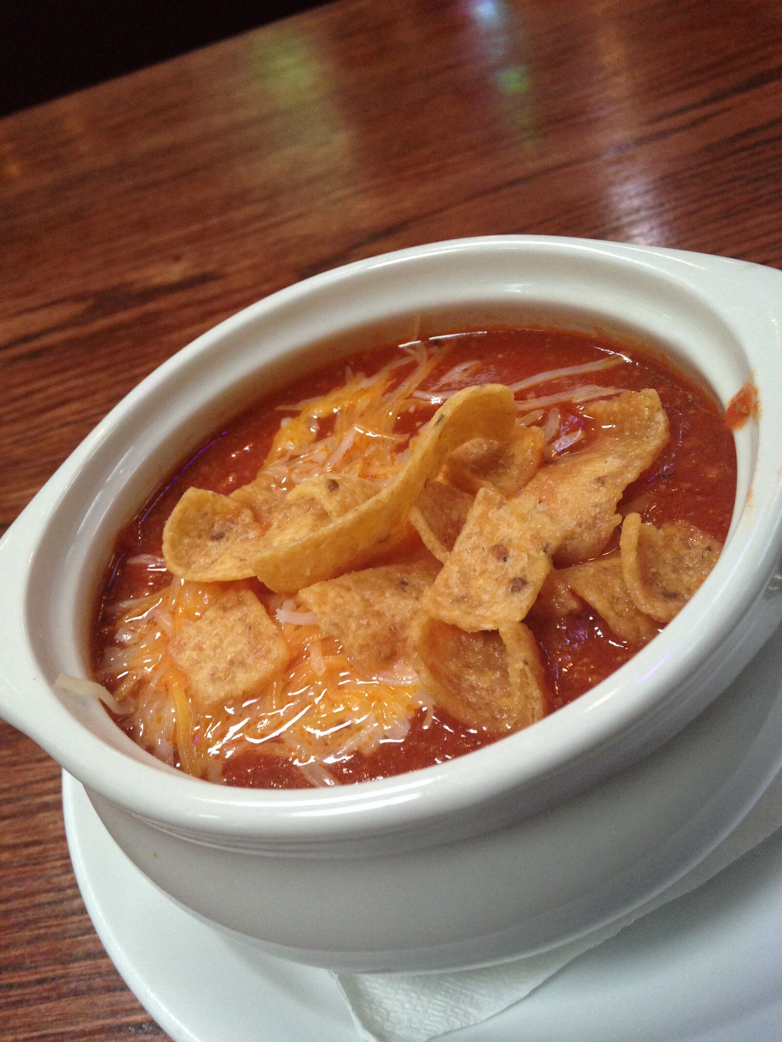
what is distance of the bowl interior to the camera
(Unit: millimetres) Format: JSON Answer: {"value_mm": 220}
Of the curved corn chip seen at (358, 521) and the spot at pixel (447, 795), which sits deeper in the scene? Format: JSON Answer: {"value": "curved corn chip seen at (358, 521)"}
From where this photo was taken, how far away is the spot at pixel (326, 593)? (Unit: millimetres) Format: JSON Answer: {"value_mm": 176}
How far apart, point to point, are the curved corn chip seen at (358, 521) and the spot at pixel (326, 593)? (Unit: millimetres) Format: JSON Answer: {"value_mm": 10}
